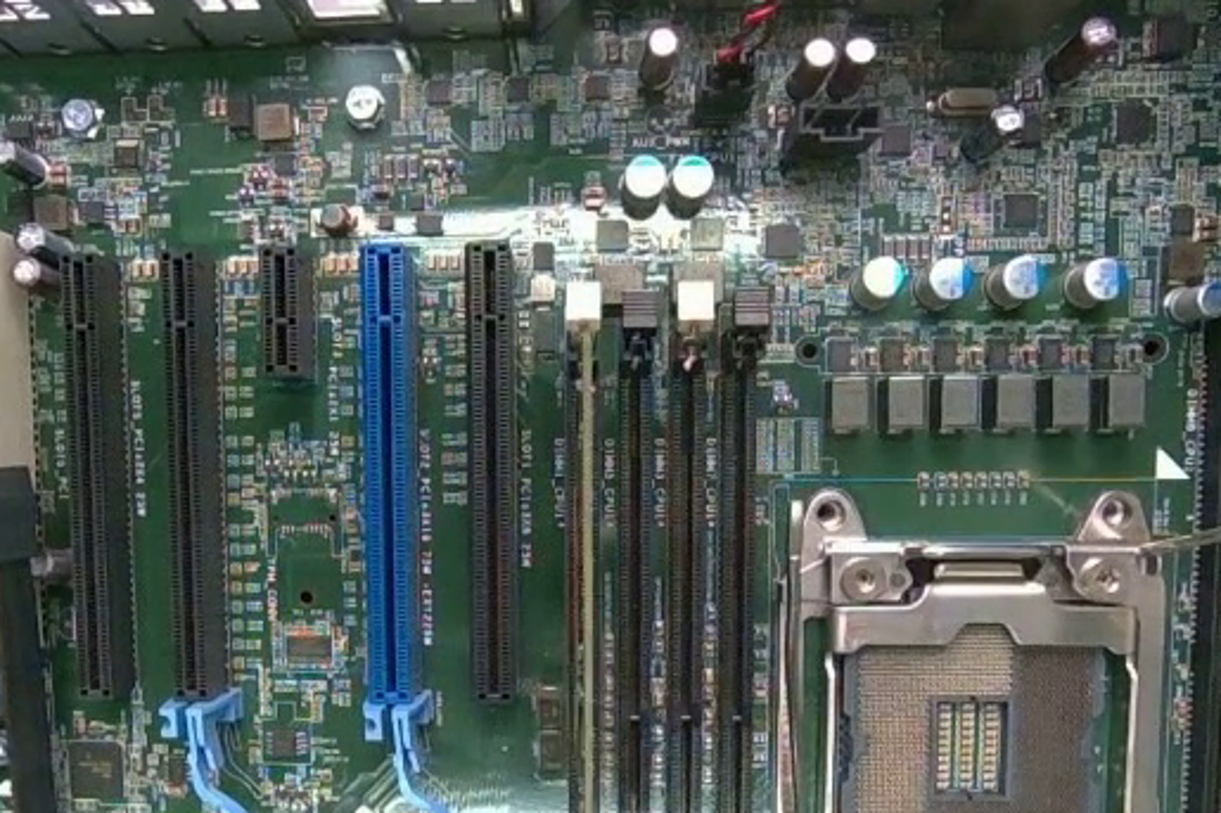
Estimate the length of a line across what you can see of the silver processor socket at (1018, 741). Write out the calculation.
Real size: about 7.6 cm
Endpoints: (782, 740), (1161, 743)
Size in pixels = sqrt((1161 - 782)^2 + (743 - 740)^2) = 379 px
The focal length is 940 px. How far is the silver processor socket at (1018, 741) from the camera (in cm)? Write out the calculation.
Depth = focal length * real size / size in pixels = 940 * 7.6 / 379 = 18.8 cm
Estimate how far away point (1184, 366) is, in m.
0.181
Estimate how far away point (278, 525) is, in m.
0.194
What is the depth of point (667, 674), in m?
0.190
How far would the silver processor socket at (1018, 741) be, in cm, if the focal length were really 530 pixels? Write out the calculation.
Depth = focal length * real size / size in pixels = 530 * 7.6 / 379 = 10.6 cm
